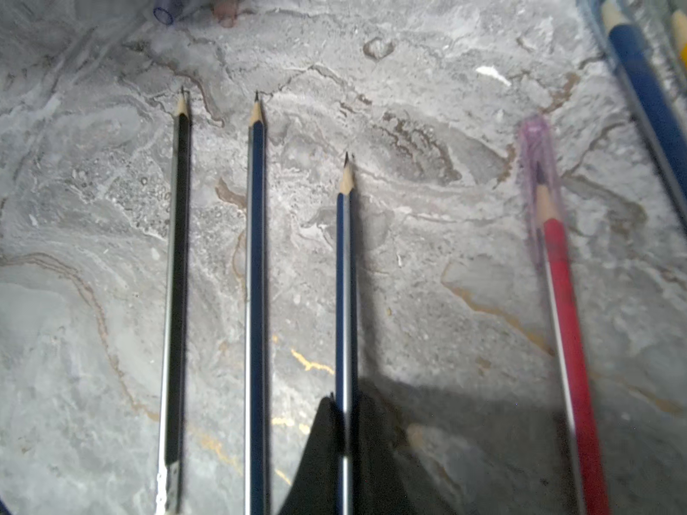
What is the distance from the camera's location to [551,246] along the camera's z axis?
0.293 ft

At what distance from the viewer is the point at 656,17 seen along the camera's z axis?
0.093m

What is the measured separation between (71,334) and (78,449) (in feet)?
0.169

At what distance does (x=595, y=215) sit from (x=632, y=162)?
0.020 metres

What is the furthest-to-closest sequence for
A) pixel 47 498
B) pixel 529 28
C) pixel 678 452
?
pixel 47 498
pixel 529 28
pixel 678 452

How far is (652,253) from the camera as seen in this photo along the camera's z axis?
0.082 metres

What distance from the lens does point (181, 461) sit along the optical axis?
119 millimetres

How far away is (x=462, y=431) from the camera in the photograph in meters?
0.089

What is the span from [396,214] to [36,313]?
8.00 inches

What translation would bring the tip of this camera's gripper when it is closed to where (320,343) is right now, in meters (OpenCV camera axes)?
(-0.013, -0.019, 0.013)

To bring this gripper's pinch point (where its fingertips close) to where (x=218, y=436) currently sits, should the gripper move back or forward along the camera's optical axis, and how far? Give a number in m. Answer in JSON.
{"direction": "forward", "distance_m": 0.020}

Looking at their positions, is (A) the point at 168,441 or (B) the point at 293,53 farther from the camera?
(B) the point at 293,53

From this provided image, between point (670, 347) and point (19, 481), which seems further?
point (19, 481)

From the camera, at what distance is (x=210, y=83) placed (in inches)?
6.22

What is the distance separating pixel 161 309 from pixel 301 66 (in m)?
0.127

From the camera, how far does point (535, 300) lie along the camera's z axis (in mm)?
89

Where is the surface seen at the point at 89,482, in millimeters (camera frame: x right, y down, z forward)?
(-111, 92, 132)

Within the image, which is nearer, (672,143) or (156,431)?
(672,143)

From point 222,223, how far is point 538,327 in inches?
5.16

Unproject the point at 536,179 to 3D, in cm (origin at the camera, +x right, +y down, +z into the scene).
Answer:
(6.6, -2.5, 9.6)

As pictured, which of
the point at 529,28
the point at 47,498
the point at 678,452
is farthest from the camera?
the point at 47,498

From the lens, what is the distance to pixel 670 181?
82 mm

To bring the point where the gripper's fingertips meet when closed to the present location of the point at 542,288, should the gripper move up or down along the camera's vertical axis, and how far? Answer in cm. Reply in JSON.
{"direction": "up", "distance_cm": 4.0}

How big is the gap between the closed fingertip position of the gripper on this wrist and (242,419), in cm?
4.8

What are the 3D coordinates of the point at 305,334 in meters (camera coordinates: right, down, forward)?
(-0.014, 0.027, 0.112)

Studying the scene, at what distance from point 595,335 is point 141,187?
206mm

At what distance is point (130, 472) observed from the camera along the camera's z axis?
12.6cm
